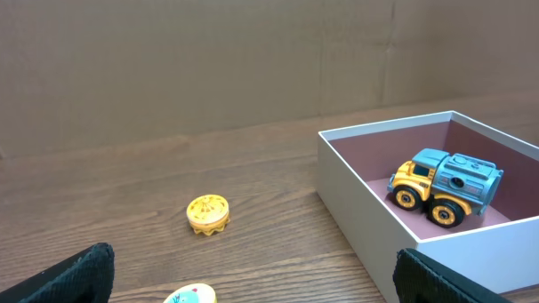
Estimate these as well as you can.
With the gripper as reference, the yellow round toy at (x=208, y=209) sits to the left.
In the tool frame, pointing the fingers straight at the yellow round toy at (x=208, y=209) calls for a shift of 57 millimeters to the left and 138 millimeters down.
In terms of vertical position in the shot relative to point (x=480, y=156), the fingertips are further down.
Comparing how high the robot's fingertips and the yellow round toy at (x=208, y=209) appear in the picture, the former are lower.
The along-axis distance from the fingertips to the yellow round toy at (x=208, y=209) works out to 214 millimeters.
